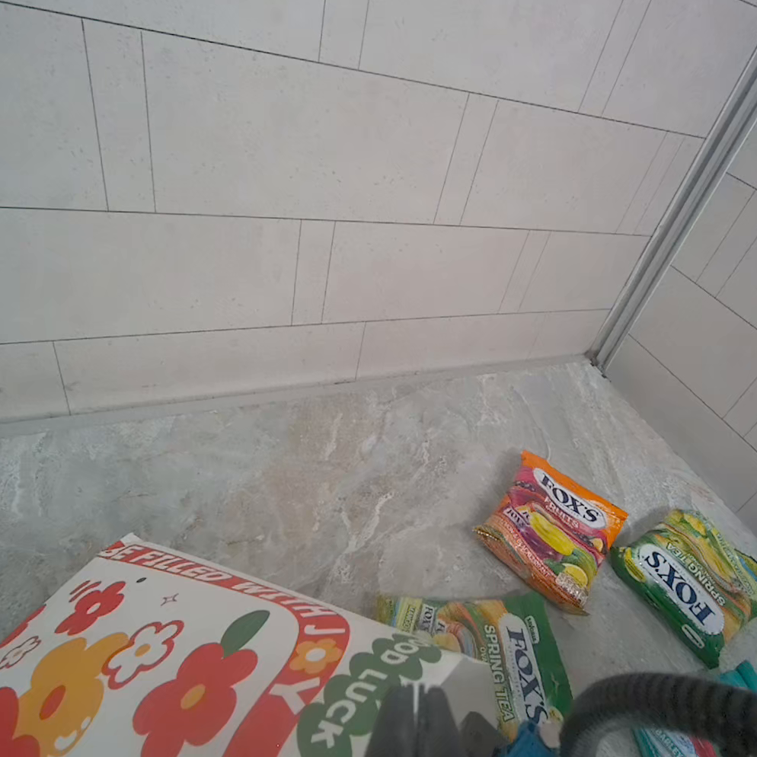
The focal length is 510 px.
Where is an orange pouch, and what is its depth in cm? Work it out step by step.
Pixel: (553, 526)
Endpoints: (502, 501), (599, 564)
Apparent size = sqrt((599 - 502)^2 + (564 - 501)^2) = 116 px
Actual size ≈ 11.9 cm
Distance from the camera = focal length * actual size / apparent size = 510 * 11.9 / 116 = 52.3 cm
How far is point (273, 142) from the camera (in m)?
0.463
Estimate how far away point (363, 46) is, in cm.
44.5
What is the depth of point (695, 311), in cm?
76.0
